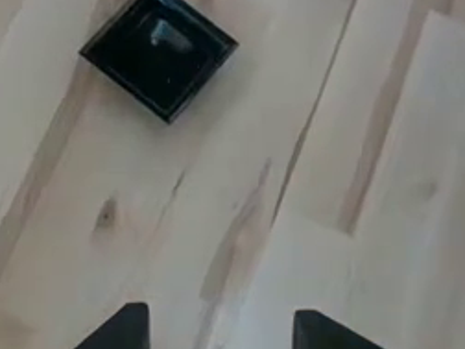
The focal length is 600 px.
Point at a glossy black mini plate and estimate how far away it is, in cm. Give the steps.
Position in the image: (159, 48)
Endpoints: (116, 14), (204, 84)
Apparent size = sqrt((204 - 116)**2 + (84 - 14)**2) = 112 px
Real size ~ 6.2 cm
Distance from the camera = focal length * real size / apparent size = 600 * 6.2 / 112 = 33.2 cm
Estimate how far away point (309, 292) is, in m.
0.321
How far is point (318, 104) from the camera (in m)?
0.343
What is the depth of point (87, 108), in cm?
32.6
